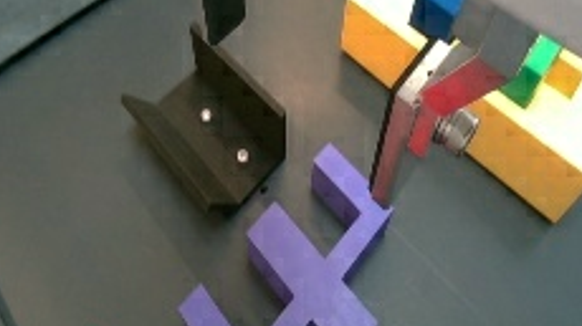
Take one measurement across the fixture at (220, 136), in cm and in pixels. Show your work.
Actual size ≈ 12.0 cm
Edges: (173, 89), (264, 180)
Size in the image = √((264 - 173)² + (180 - 89)²) = 129 px
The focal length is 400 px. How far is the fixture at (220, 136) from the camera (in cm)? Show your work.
Distance = focal length × actual size / size in the image = 400 × 12.0 / 129 = 37.2 cm
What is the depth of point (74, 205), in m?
0.341
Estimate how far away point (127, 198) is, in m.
0.344
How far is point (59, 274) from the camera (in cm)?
31.4
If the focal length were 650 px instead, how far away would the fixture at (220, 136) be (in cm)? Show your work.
Distance = focal length × actual size / size in the image = 650 × 12.0 / 129 = 60.5 cm
